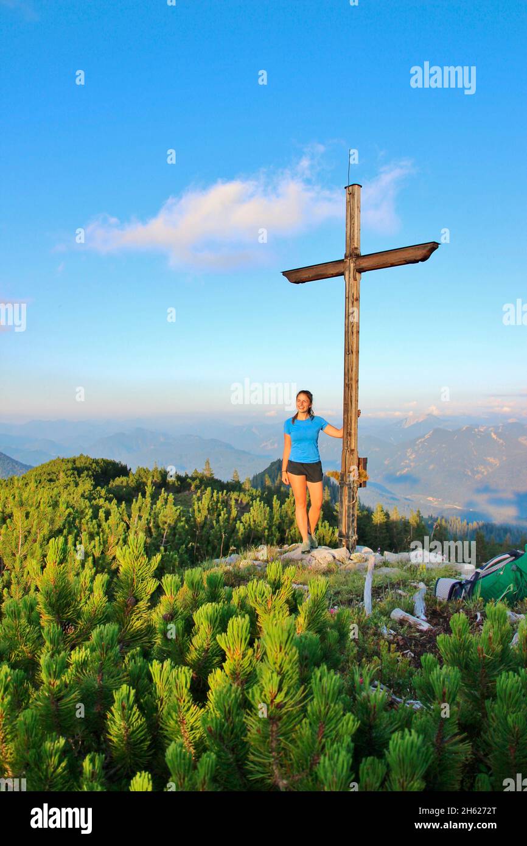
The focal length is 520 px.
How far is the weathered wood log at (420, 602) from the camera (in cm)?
542.6
